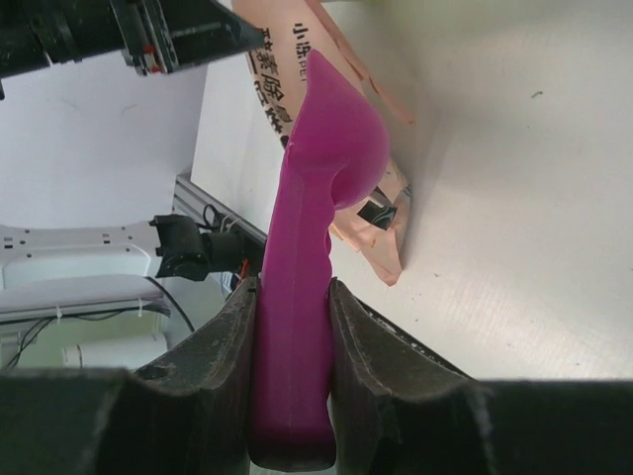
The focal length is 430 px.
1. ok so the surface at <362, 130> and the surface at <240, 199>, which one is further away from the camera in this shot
The surface at <240, 199>
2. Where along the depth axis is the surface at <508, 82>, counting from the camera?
~35.7cm
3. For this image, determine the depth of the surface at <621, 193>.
~29.9cm
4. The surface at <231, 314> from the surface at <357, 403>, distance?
~4.5cm
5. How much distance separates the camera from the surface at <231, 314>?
~10.7cm
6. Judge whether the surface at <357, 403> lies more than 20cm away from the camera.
No
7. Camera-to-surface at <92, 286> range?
~86.4cm
